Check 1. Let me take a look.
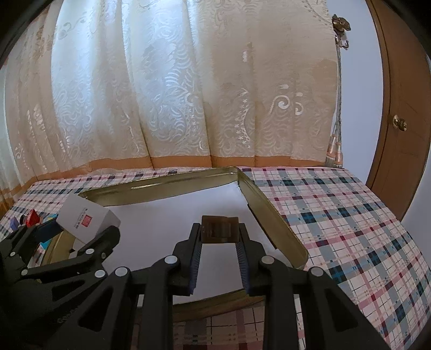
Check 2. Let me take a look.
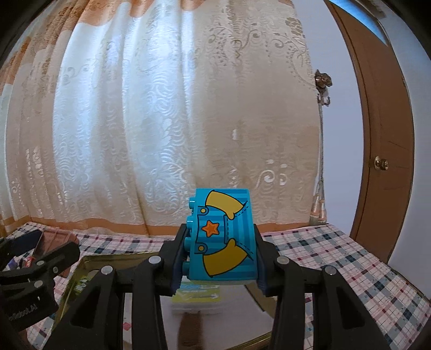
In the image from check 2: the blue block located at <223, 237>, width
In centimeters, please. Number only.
4.4

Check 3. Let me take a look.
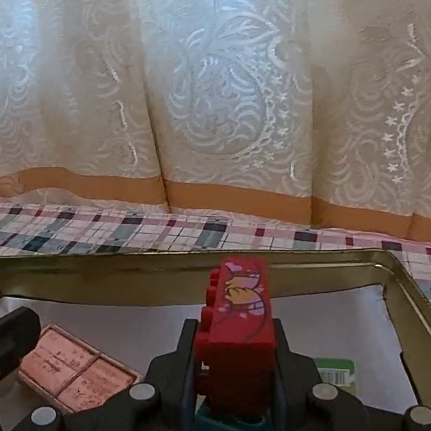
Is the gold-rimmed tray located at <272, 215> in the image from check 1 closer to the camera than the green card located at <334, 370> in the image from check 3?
no

